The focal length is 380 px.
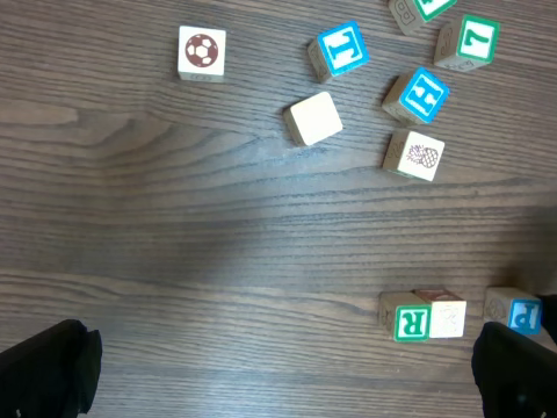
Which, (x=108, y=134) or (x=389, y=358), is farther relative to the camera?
(x=389, y=358)

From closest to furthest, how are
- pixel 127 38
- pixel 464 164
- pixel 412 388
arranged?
pixel 127 38, pixel 464 164, pixel 412 388

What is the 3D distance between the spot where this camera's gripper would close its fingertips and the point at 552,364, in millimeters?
59

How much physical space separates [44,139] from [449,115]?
0.315 meters

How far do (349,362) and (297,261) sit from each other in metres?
0.104

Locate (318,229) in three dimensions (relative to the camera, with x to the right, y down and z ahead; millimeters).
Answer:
(32, 17, 308)

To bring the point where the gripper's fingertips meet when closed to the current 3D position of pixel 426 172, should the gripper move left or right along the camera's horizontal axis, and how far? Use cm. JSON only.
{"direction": "right", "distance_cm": 11.3}

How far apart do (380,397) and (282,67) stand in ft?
0.967

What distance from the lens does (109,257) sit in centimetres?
28.5

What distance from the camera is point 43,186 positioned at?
0.892ft

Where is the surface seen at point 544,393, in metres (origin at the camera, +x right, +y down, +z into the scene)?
(0.047, 0.033, 0.067)

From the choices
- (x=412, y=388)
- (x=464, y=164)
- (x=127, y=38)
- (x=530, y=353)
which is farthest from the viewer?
(x=412, y=388)

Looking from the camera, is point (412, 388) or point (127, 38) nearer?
point (127, 38)

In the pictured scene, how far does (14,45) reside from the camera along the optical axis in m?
0.258

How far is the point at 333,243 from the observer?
1.022ft

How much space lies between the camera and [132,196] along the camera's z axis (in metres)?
0.282

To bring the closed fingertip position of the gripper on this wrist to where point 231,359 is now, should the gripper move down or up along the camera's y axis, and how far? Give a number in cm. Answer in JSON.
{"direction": "down", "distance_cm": 9.1}

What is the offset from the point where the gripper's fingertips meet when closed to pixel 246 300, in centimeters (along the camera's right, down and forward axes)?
(-2.4, 4.0, 21.1)

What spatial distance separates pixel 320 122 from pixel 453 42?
0.119 metres

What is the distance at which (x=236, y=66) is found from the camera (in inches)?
11.11

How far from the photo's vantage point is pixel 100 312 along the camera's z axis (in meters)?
0.289

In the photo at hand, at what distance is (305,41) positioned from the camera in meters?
0.288

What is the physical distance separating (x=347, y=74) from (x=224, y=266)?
17.9cm

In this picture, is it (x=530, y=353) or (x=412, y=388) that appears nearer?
(x=530, y=353)

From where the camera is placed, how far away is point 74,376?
9.0 centimetres

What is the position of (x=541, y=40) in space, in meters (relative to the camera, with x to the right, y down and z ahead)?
(0.220, -0.142, 0.317)

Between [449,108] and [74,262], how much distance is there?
322mm
